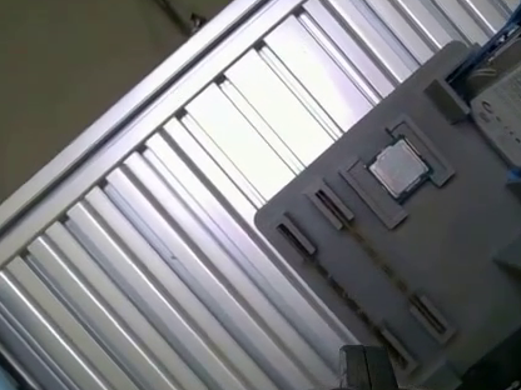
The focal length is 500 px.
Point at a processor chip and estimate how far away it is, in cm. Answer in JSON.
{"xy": [398, 166], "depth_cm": 35.6}
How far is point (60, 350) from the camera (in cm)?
37.2
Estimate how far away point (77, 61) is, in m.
0.908
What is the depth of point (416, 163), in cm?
35.6
